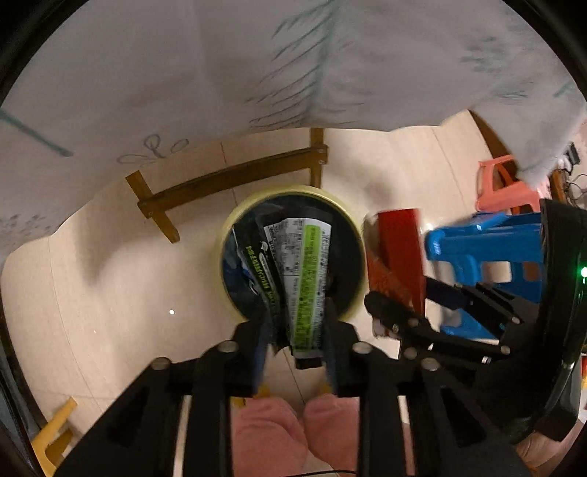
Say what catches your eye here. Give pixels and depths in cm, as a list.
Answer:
- round bin [352,234]: 34.8 cm
- pale tiled floor [110,294]: 49.3 cm
- white tablecloth [257,65]: 5.7 cm

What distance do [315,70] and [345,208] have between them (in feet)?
0.89

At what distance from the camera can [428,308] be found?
0.61 m

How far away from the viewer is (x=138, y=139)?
2.70 inches

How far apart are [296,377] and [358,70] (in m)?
0.64

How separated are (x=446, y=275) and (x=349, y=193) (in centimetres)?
42.0

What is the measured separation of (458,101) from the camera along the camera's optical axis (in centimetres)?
9.2

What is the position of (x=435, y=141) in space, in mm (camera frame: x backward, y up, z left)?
(-666, 407, -545)

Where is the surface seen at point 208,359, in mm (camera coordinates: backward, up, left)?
(-69, -39, 30)

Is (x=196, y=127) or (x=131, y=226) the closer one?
(x=196, y=127)

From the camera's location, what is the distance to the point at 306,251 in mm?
112

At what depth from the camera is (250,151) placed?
1.878ft

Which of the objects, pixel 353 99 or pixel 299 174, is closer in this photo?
pixel 353 99

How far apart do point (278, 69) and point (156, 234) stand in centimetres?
59.2

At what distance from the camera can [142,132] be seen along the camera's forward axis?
0.217 ft

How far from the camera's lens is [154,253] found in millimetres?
524

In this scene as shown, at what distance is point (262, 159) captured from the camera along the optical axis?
0.41 meters

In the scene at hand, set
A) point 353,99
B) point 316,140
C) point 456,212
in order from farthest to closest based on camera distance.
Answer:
point 456,212
point 316,140
point 353,99
